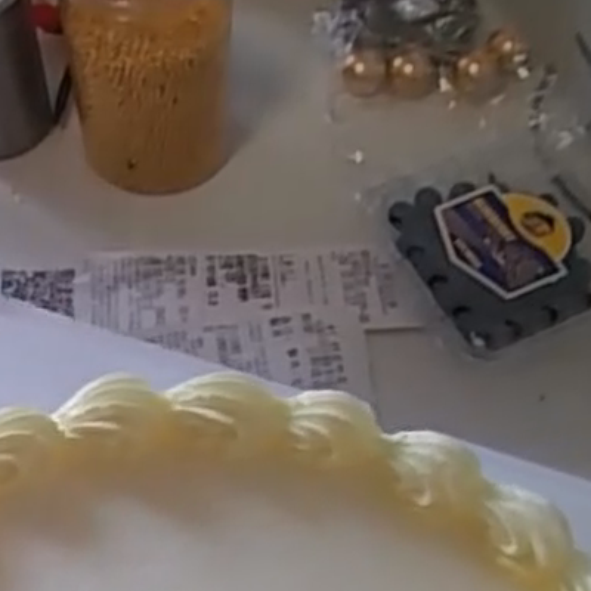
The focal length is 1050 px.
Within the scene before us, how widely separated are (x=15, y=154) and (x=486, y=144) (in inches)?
10.43

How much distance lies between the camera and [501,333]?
504mm

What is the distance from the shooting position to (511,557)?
0.740 feet

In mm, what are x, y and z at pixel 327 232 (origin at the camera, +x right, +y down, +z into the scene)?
(17, -33, 562)

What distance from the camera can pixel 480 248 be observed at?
53.1cm

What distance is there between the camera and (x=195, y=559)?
225 millimetres

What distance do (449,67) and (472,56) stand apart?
0.014 metres

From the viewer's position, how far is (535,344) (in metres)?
0.506

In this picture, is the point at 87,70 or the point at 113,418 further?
the point at 87,70

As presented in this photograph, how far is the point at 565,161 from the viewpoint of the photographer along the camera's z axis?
60.5 centimetres

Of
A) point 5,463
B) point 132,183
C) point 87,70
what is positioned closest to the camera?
point 5,463

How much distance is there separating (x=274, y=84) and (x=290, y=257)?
128 millimetres

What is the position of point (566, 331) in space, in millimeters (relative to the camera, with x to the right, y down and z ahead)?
(129, 17, 507)

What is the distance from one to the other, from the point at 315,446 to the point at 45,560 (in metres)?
0.063

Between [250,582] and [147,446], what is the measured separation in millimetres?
37

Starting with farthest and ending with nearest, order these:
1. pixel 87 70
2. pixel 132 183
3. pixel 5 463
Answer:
pixel 132 183
pixel 87 70
pixel 5 463

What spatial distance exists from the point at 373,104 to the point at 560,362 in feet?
0.649

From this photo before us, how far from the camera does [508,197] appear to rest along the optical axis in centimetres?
55.5

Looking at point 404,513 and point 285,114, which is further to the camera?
point 285,114

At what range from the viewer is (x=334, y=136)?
0.600 m

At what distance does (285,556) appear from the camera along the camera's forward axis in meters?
0.227

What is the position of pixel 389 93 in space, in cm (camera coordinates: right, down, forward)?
(5.5, -11.9, 62.6)

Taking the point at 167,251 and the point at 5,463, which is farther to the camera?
the point at 167,251
